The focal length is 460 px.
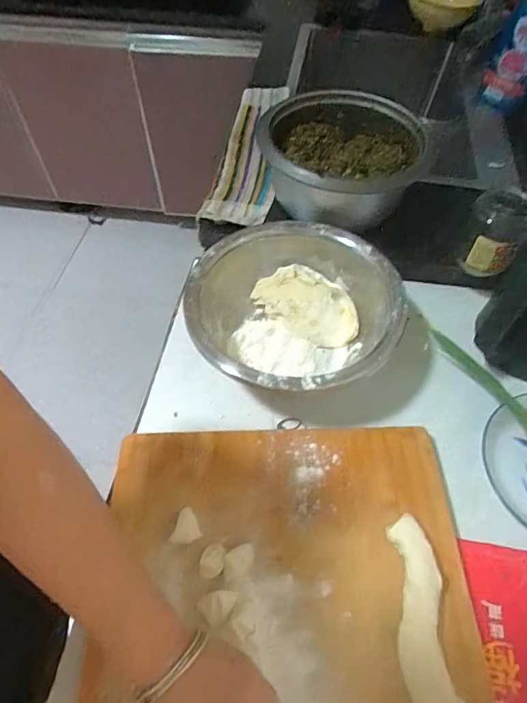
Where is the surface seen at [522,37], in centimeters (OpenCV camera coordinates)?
(46.6, -56.4, 82.9)

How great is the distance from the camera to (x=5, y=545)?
31.5 cm

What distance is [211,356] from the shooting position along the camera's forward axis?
53.5cm

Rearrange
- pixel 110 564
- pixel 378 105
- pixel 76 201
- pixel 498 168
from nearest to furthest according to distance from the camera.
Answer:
pixel 110 564 → pixel 378 105 → pixel 498 168 → pixel 76 201

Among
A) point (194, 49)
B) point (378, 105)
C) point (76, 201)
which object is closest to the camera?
point (378, 105)

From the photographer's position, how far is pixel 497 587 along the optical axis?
0.480 m

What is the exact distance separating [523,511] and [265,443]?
1.002ft

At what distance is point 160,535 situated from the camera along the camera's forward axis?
0.490 m

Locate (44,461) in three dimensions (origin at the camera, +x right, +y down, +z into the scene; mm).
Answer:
(-149, 75, 315)

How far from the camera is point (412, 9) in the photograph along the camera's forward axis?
105.2cm

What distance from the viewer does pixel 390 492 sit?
1.679 ft

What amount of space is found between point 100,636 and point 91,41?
1529mm

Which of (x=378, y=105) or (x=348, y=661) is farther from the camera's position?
(x=378, y=105)

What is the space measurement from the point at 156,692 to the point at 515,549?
398 millimetres

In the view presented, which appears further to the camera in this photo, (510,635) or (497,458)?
(497,458)

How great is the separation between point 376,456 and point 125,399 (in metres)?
1.122

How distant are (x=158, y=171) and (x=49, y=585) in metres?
1.731

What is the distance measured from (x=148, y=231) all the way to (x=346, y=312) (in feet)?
4.687

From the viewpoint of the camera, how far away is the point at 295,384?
50.7 cm

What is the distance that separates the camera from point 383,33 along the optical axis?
111.0 centimetres

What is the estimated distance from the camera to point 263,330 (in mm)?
674

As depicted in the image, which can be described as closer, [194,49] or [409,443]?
[409,443]

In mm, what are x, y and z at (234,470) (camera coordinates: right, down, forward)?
(-33, 137, 530)
